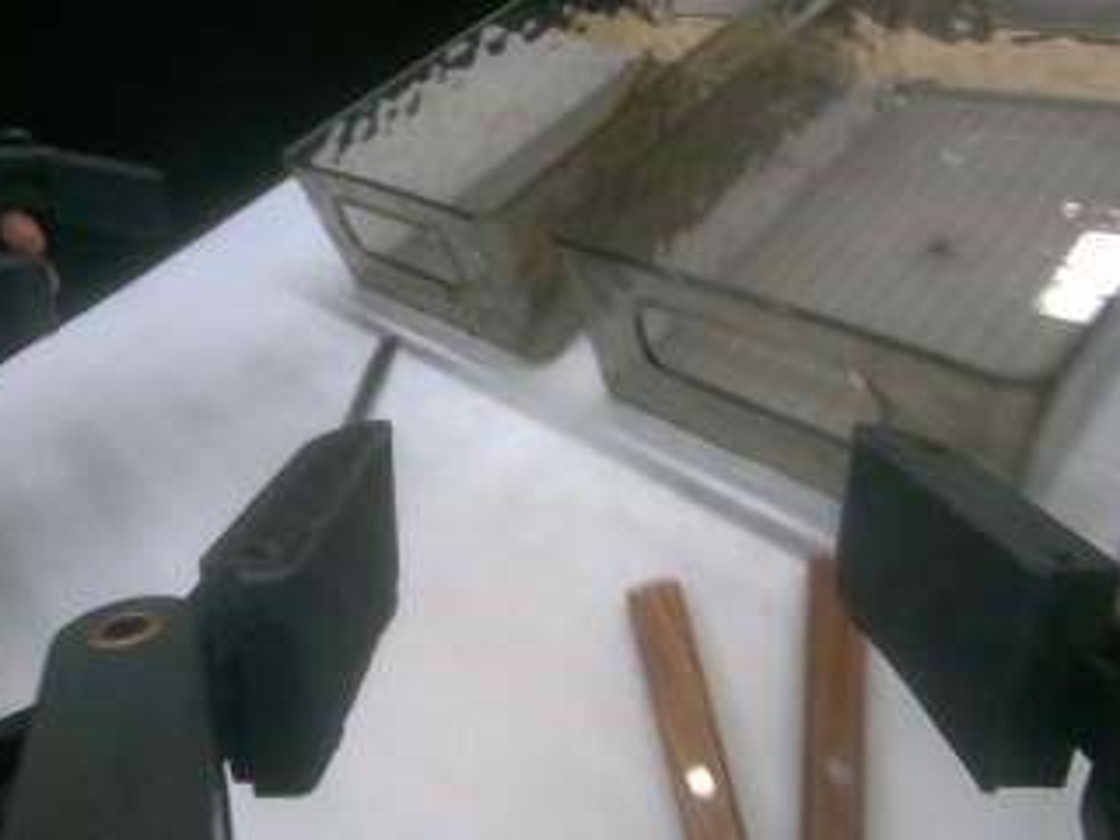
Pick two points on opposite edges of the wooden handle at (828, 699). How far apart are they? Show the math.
Physical span ≈ 1.4 cm
Edges: (808, 699), (864, 700)
Span in pixels = sqrt((864 - 808)^2 + (700 - 699)^2) = 56 px
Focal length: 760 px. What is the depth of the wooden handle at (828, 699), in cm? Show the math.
Depth = focal length * physical span / span in pixels = 760 * 1.4 / 56 = 19.0 cm
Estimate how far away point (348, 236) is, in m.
0.367
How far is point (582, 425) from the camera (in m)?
0.297
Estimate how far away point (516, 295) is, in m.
0.300
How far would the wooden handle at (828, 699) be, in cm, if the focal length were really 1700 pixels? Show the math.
Depth = focal length * physical span / span in pixels = 1700 * 1.4 / 56 = 42.5 cm
